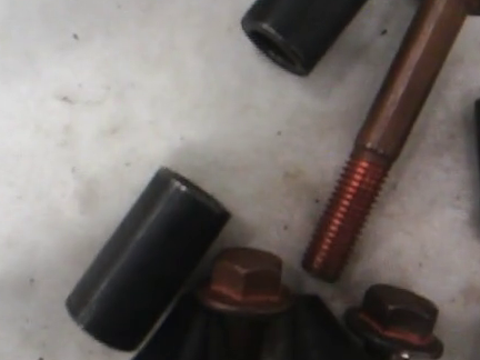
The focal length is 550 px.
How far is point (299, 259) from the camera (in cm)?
11.9
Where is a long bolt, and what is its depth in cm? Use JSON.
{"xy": [403, 115], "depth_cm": 10.9}
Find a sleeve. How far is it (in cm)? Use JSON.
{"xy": [148, 259], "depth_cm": 10.0}
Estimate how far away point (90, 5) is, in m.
0.110
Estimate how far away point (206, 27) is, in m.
0.112
